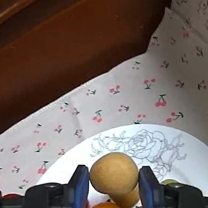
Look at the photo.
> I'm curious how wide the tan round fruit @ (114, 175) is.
2.5 cm.
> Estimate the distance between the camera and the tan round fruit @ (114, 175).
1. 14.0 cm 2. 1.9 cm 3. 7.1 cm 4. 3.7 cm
1
